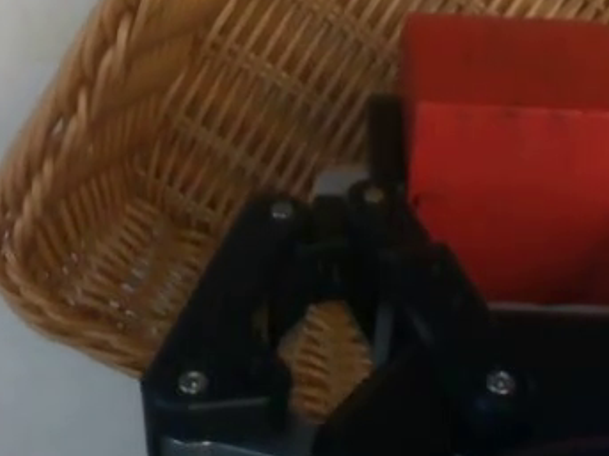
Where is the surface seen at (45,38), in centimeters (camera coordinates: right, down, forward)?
(-8.1, -5.9, 35.3)

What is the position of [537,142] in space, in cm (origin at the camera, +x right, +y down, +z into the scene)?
(4.1, -1.5, 18.9)

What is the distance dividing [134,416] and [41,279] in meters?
0.112

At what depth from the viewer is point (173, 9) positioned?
299 mm

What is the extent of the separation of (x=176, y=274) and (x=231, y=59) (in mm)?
71

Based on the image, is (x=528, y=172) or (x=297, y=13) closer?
(x=528, y=172)

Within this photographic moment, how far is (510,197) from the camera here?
7.65 inches

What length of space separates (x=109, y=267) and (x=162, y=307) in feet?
0.067

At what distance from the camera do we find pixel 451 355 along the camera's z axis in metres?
0.142

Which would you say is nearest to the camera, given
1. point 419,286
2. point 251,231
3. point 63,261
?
point 419,286

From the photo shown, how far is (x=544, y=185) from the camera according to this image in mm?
193

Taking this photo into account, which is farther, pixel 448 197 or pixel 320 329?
pixel 320 329

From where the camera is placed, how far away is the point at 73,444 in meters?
0.425

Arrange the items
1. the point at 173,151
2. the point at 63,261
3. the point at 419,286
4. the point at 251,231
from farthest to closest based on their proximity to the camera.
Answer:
the point at 173,151, the point at 63,261, the point at 251,231, the point at 419,286

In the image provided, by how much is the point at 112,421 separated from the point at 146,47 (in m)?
0.175

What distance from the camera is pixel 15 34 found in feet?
1.157

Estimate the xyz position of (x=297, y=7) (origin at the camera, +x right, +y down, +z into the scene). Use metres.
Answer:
(-0.002, -0.066, 0.333)

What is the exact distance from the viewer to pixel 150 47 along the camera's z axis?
30.4 cm

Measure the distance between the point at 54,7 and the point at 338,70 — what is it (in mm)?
90

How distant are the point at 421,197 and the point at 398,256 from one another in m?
0.031

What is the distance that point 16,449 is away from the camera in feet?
1.402

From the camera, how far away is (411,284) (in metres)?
0.159

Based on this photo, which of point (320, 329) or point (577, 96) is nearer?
point (577, 96)
